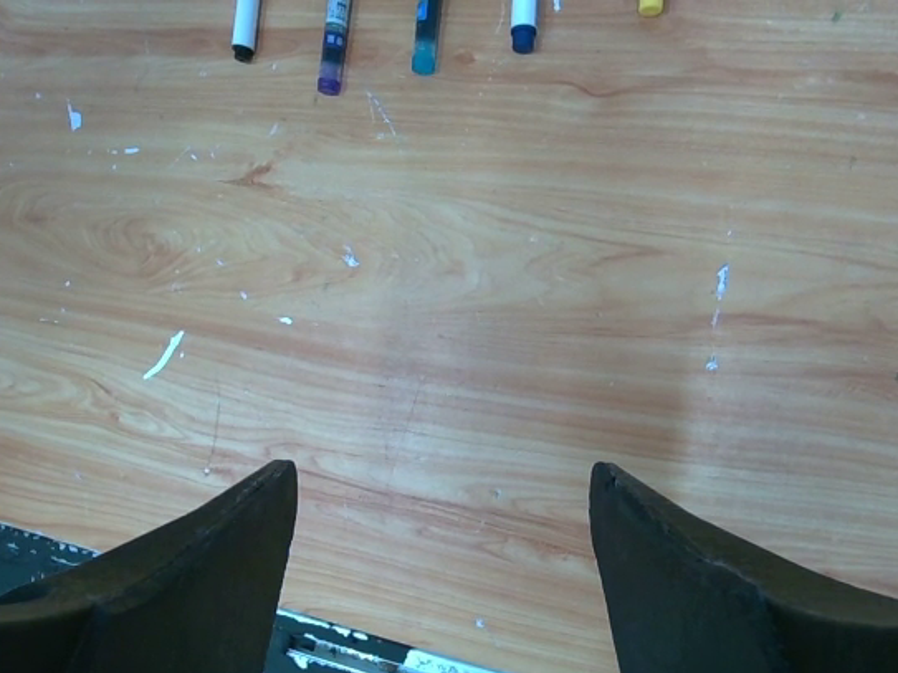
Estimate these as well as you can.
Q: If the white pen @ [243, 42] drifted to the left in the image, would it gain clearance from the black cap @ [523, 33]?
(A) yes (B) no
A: A
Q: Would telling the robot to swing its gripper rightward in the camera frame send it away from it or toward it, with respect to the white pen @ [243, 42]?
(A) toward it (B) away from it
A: B
